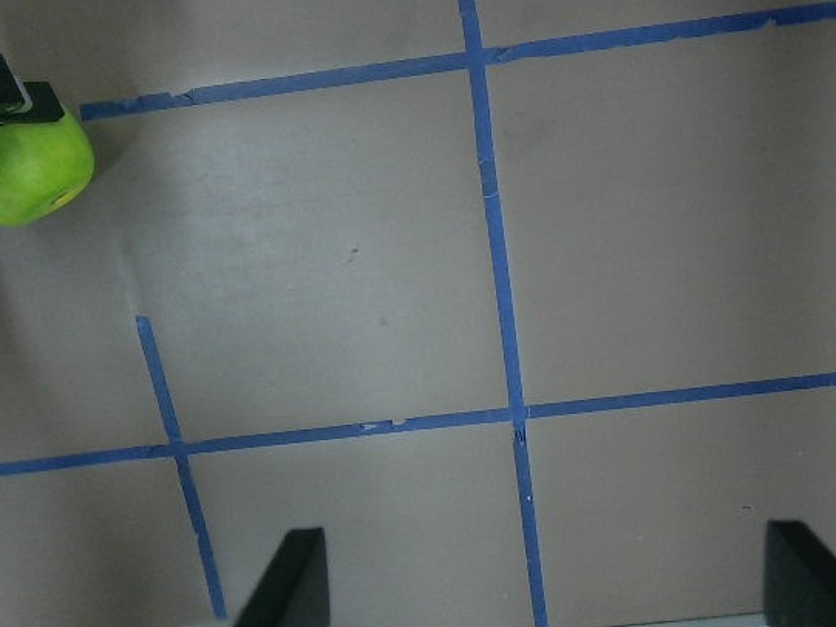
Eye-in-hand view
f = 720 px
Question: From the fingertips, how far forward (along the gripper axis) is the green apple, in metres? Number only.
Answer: 0.238

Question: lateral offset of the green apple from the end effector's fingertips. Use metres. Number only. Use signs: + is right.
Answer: -0.254

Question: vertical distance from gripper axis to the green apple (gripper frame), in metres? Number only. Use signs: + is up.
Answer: 0.098

